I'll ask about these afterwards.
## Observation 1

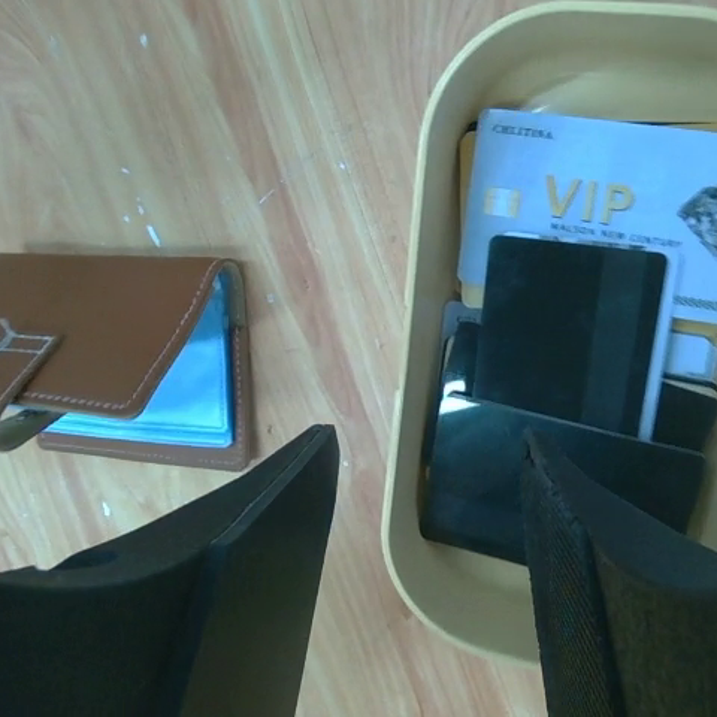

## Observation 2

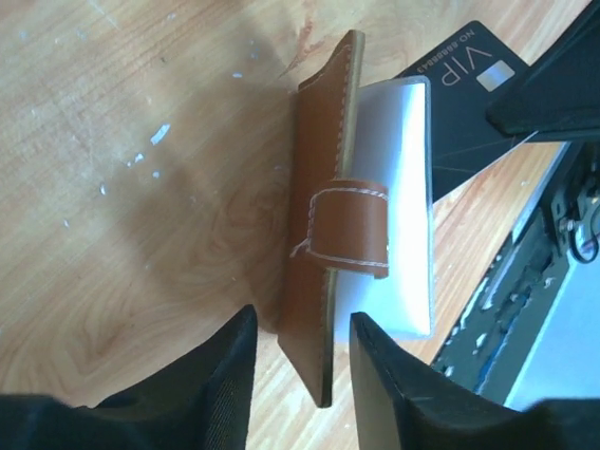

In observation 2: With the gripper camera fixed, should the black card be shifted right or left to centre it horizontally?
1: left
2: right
1

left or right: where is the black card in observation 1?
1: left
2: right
2

